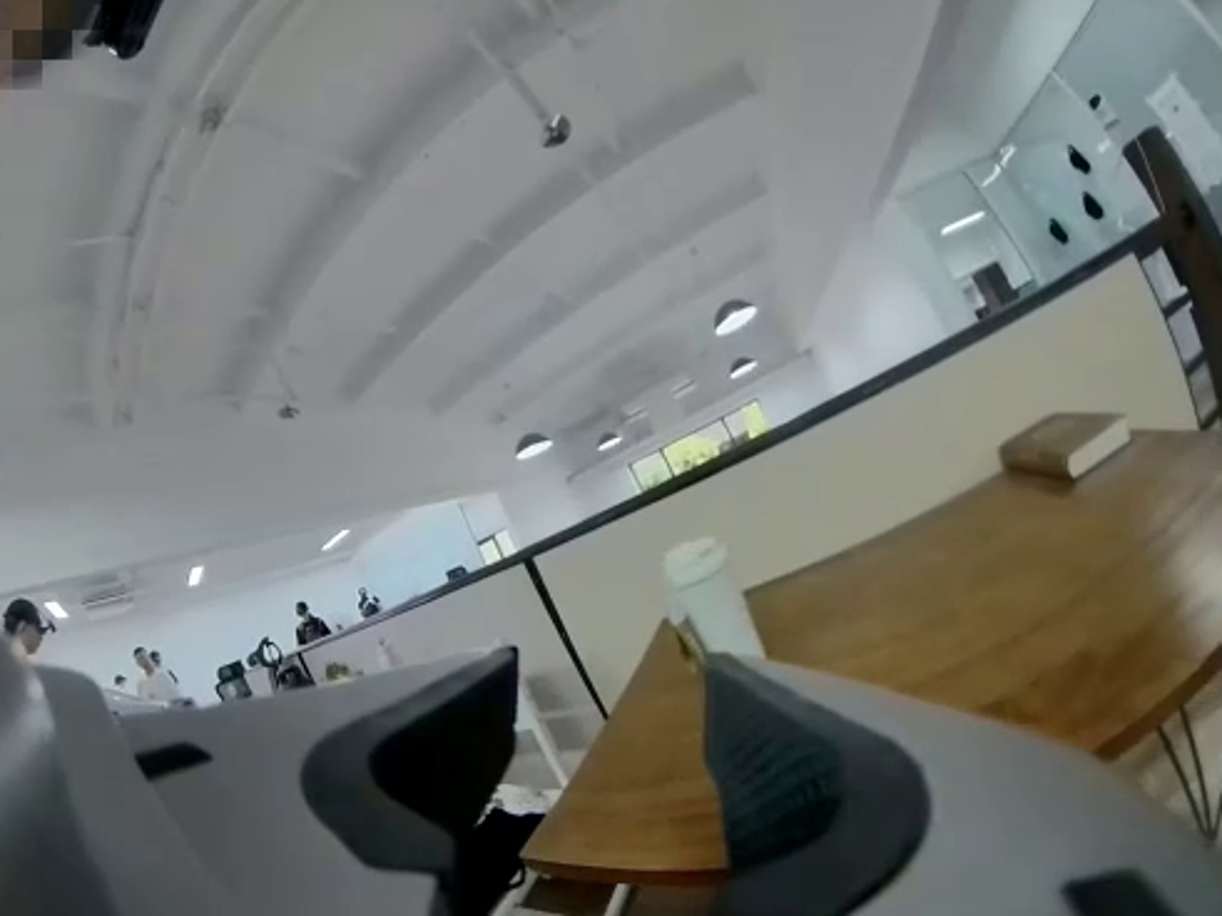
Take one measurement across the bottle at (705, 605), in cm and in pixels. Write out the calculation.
True span ~ 9.3 cm
Edges: (671, 618), (741, 592)
Apparent span = sqrt((741 - 671)**2 + (618 - 592)**2) = 75 px
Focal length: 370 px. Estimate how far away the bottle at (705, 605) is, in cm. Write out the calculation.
Depth = focal length * true span / apparent span = 370 * 9.3 / 75 = 45.9 cm
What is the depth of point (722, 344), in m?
6.010
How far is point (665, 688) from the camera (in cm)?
52.7
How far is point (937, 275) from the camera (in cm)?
236.7
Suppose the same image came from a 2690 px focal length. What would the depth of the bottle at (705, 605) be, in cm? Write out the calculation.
Depth = focal length * true span / apparent span = 2690 * 9.3 / 75 = 333.6 cm
